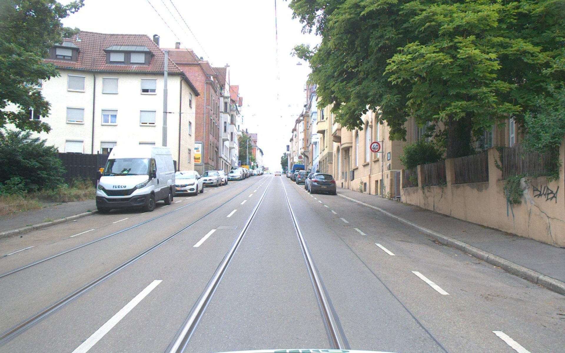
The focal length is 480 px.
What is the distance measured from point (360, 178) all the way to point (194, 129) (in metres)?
24.6

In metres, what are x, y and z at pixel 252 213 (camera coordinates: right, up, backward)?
(-1.26, -1.38, -17.37)

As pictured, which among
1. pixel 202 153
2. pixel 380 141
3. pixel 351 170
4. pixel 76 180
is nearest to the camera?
pixel 76 180

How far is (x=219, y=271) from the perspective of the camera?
289 inches

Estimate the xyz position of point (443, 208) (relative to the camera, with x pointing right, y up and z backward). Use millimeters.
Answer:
(5527, -1169, -16742)

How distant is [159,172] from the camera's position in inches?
779

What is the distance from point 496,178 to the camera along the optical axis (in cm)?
1267

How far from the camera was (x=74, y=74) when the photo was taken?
4331 centimetres

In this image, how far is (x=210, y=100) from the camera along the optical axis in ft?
213

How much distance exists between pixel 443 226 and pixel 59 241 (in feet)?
33.0

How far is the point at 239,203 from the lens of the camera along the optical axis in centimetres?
2271

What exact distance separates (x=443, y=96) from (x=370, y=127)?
17597 mm

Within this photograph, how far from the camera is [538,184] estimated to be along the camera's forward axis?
424 inches

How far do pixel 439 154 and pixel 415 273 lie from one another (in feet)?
43.2

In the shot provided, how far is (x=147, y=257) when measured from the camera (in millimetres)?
8365

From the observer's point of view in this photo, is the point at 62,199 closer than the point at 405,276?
No

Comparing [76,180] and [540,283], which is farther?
[76,180]

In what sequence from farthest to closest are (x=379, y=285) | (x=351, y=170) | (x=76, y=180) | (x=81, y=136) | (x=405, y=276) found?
(x=81, y=136) > (x=351, y=170) > (x=76, y=180) > (x=405, y=276) > (x=379, y=285)

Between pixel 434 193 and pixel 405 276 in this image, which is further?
pixel 434 193

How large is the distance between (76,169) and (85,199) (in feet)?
8.61

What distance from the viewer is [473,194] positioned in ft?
46.2

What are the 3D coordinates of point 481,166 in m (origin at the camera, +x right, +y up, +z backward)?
(5.67, 0.21, -13.83)

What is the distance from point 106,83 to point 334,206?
3079cm
